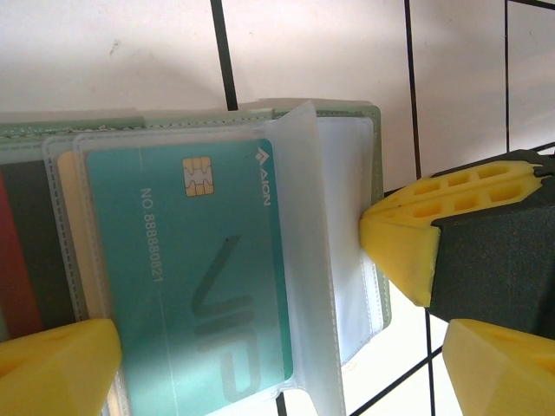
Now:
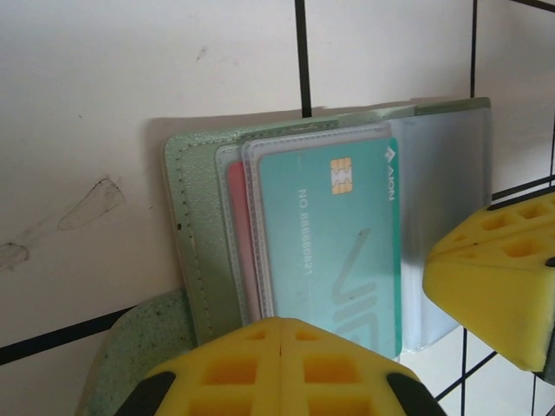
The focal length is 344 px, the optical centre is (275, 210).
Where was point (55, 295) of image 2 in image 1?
out of view
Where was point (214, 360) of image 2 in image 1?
on the gripper
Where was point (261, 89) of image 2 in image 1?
[180, 80]
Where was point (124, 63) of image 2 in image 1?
[34, 56]
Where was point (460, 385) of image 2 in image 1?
[424, 366]
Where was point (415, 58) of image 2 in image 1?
[346, 49]
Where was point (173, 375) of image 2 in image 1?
on the gripper
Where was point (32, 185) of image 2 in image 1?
out of view
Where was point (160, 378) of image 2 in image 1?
on the gripper
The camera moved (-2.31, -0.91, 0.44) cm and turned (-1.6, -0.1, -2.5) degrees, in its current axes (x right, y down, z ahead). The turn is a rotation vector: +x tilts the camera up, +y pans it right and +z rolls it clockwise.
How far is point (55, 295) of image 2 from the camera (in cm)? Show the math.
In image 1: out of view, so can't triangulate
Estimated depth ≈ 7.8 cm
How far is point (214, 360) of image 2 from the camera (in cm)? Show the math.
In image 1: it moves with the camera, so can't triangulate
Estimated depth ≈ 7.0 cm
